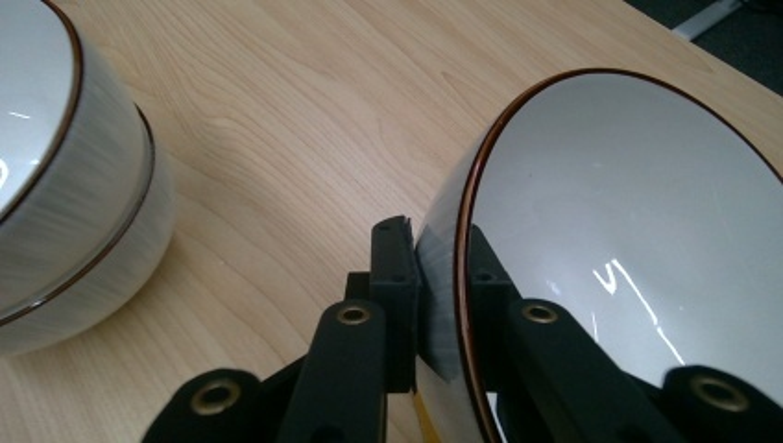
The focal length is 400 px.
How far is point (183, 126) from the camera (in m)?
0.231
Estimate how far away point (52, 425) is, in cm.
15.9
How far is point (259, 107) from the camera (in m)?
0.242
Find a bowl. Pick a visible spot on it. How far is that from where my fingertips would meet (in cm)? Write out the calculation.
Where the fingertips would meet: pixel (422, 252), depth ≈ 11.2 cm
Bowl: pixel (85, 179), depth ≈ 11.2 cm
Forward = object depth - fingertip depth = 11.2 - 11.2 = 0.0 cm
Right of the fingertips ≈ -9.5 cm
Down from the fingertips ≈ -2.0 cm
Distance = √(forward² + right² + down²) = √(0.0² + (-9.5)² + (-2.0)²) = 9.7 cm
